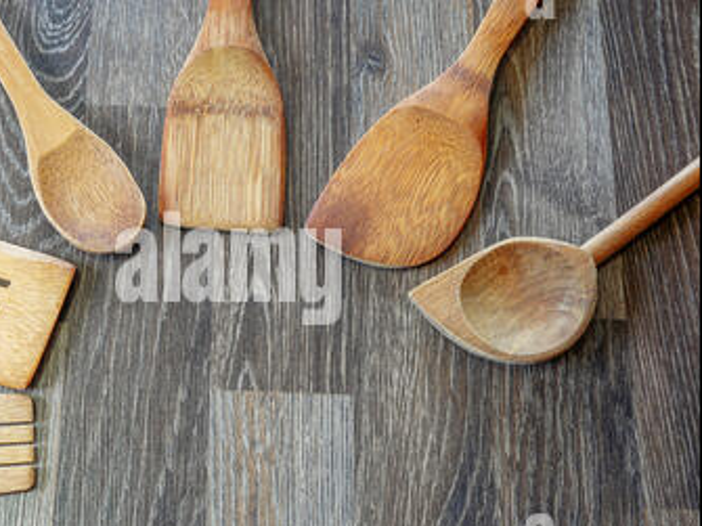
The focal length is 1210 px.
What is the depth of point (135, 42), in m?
0.648
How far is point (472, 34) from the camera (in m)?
0.646
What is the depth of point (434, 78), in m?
0.638
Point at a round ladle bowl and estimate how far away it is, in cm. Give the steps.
Pixel: (531, 298)
Edge pixels: (464, 311), (596, 283)
Apparent size = sqrt((596 - 464)^2 + (311 - 283)^2) = 135 px
Actual size: about 6.6 cm
Distance = focal length * actual size / apparent size = 1210 * 6.6 / 135 = 59.2 cm
